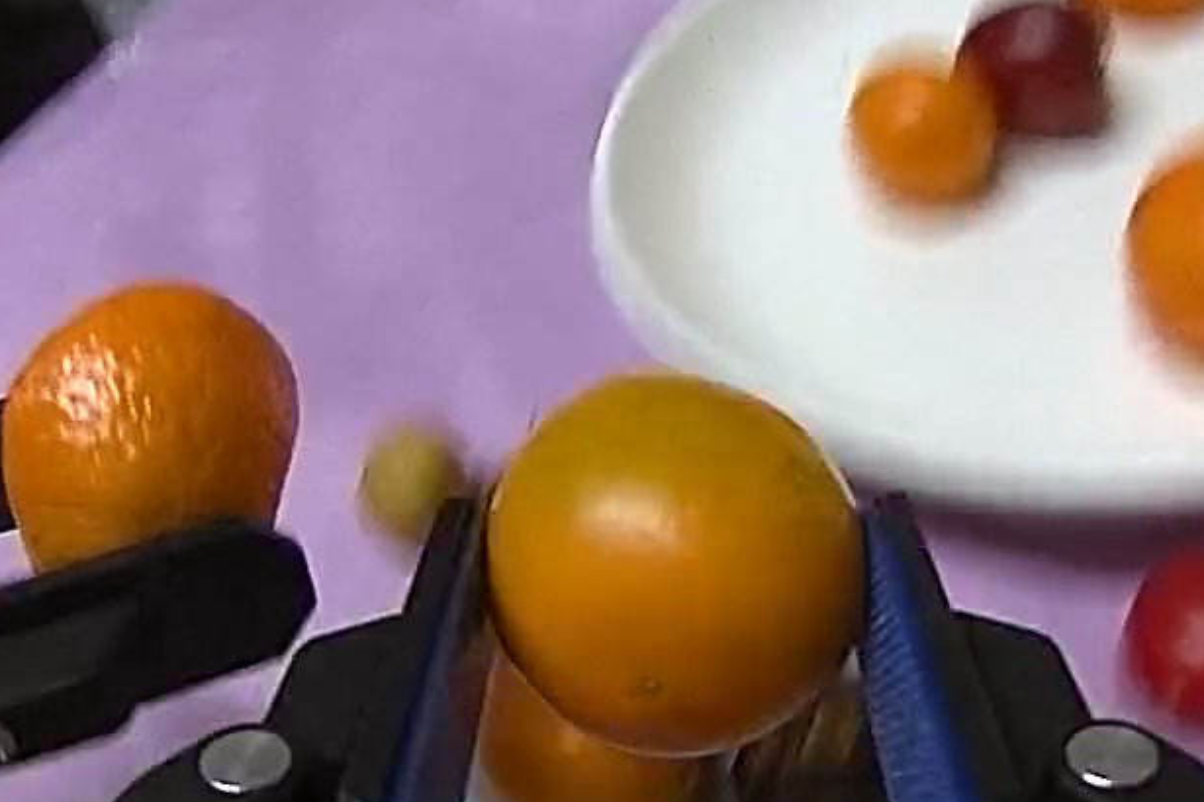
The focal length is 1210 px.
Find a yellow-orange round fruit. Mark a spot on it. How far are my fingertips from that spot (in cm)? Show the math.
Where the fingertips would meet: pixel (694, 559), depth ≈ 12.9 cm
Yellow-orange round fruit: pixel (672, 542), depth ≈ 10.6 cm
Forward = object depth - fingertip depth = 10.6 - 12.9 = -2.3 cm
Right of the fingertips ≈ -0.2 cm
Down from the fingertips ≈ -0.8 cm
Distance = √(forward² + right² + down²) = √((-2.3)² + (-0.2)² + (-0.8)²) = 2.4 cm
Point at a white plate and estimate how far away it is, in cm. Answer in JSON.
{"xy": [966, 356], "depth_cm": 24.9}
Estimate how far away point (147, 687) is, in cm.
11.0
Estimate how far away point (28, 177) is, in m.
0.482
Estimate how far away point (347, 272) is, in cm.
35.9
